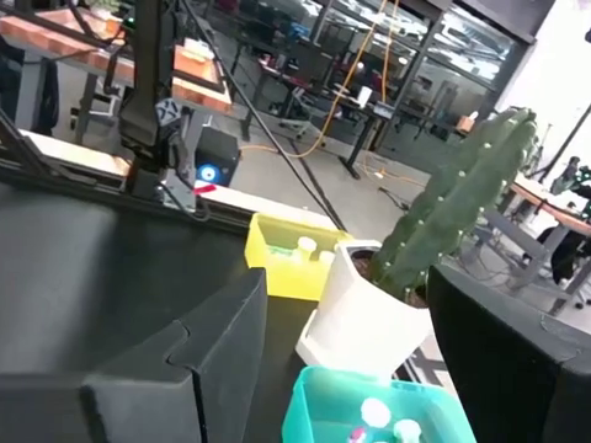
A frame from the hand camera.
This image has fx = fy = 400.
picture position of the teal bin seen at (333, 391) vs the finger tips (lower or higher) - Lower.
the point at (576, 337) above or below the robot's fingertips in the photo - Below.
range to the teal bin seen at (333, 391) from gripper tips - 12.5 inches.
